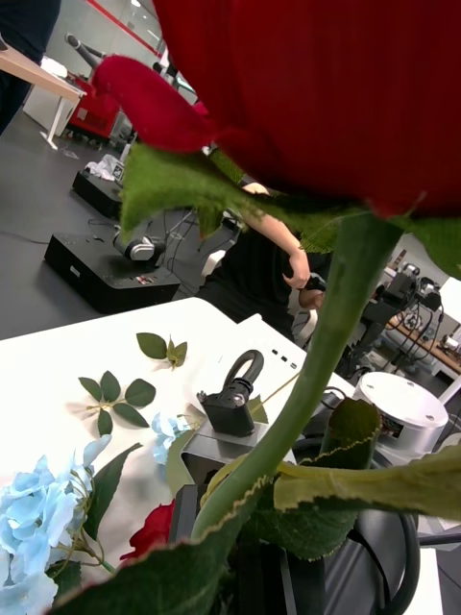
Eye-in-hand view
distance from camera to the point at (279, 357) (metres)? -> 0.829 metres.
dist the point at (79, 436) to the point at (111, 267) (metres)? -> 1.914 metres.
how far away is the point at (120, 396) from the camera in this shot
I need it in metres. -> 0.571 metres.
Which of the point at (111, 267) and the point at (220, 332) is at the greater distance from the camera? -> The point at (111, 267).
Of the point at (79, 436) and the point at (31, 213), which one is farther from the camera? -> The point at (31, 213).
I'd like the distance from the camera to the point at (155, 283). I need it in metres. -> 2.384 metres.
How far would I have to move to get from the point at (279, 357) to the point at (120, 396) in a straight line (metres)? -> 0.379 metres.
